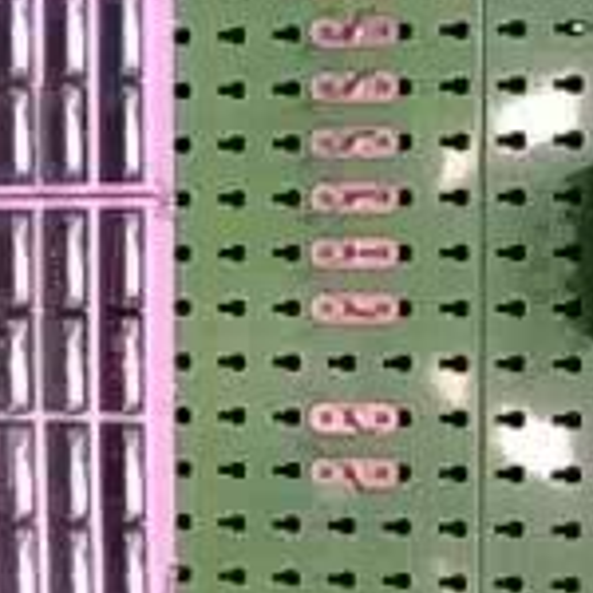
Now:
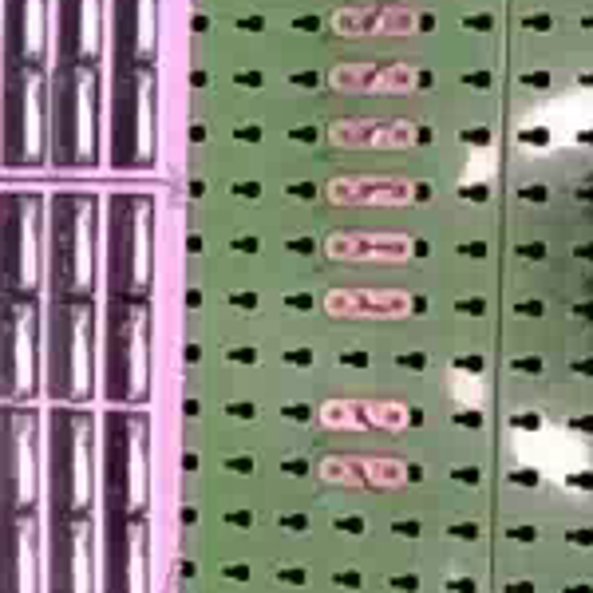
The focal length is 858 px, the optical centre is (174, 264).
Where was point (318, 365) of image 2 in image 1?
[307, 370]
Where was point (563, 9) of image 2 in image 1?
[537, 16]
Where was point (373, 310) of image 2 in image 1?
[359, 314]
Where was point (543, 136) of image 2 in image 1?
[520, 140]
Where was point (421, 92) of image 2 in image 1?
[401, 100]
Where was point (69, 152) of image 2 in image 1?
[58, 168]
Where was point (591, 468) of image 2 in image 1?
[575, 463]
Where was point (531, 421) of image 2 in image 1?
[517, 419]
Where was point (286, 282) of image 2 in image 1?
[273, 290]
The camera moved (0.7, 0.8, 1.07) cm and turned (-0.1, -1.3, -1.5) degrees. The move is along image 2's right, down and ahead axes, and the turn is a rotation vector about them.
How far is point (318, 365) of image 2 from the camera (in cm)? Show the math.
In image 1: (307, 370)
Lens distortion: small
Without the rotation = (307, 370) rotated by (0.1, 1.3, 1.5) degrees = (324, 373)
Disparity in y = 373 − 365 = 8 px, too small to triangulate
Depth ≈ 76.0 cm
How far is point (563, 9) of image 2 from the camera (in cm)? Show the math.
In image 1: (537, 16)
Lens distortion: small
Without the rotation = (537, 16) rotated by (0.1, 1.3, 1.5) degrees = (567, 22)
Disparity in y = 22 − 9 = 13 px
Pixels from centre = 22 − 264 = -242 px
Depth = (focal length × move down − pixels from centre × move ahead) / disparity = (858 × 0.8 − (-242) × 1.07) / 13 = (686.4 − (-258.94)) / 13 = 945.34 / 13 = 72.7 cm
